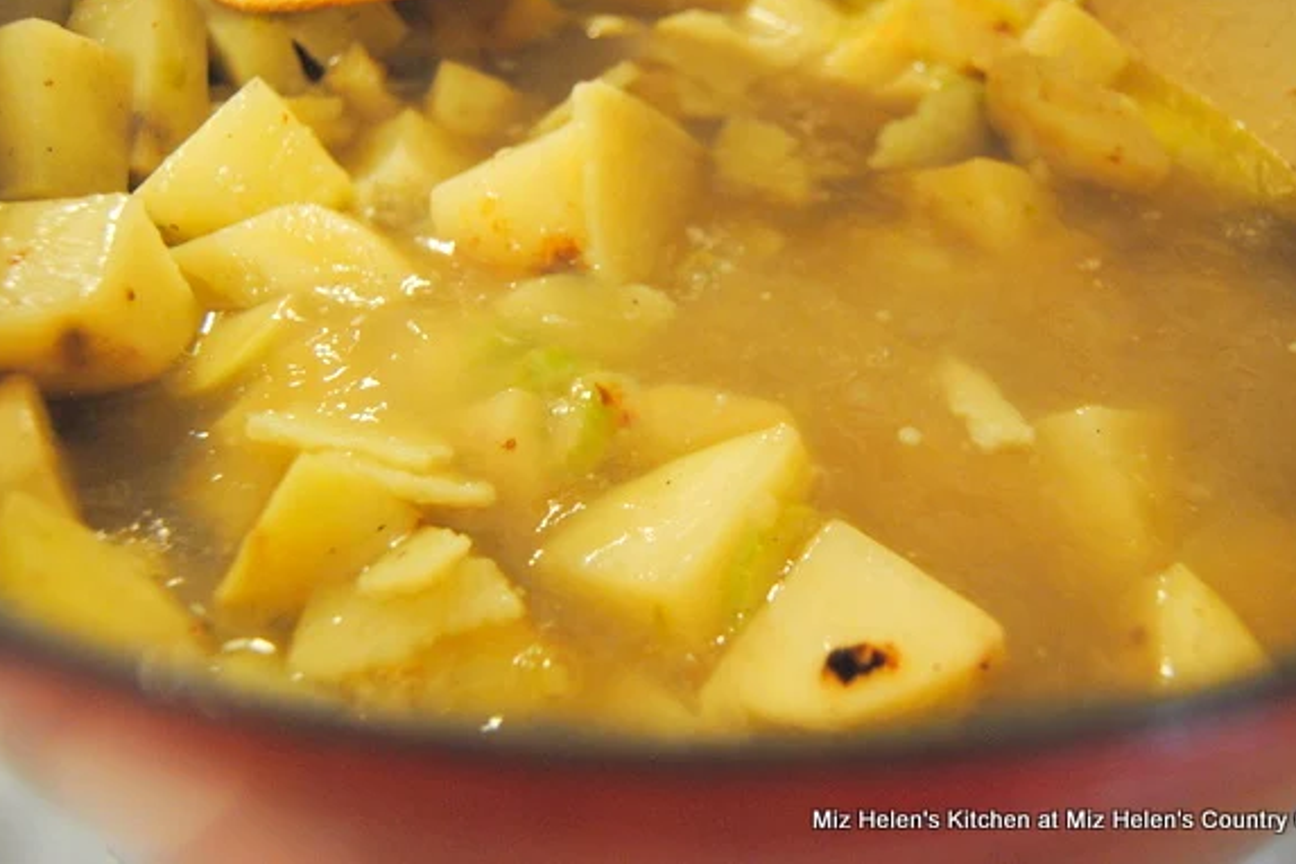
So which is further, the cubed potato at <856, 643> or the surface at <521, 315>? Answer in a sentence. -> Of the cubed potato at <856, 643> and the surface at <521, 315>, the more remote from the camera is the surface at <521, 315>.
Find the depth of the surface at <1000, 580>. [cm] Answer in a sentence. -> The surface at <1000, 580> has a depth from the camera of 26.7 cm.
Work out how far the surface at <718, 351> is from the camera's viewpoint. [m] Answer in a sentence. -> Seen from the camera, the surface at <718, 351> lies at a depth of 0.301 m.
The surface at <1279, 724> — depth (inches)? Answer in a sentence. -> The surface at <1279, 724> appears at a camera distance of 7.1 in.
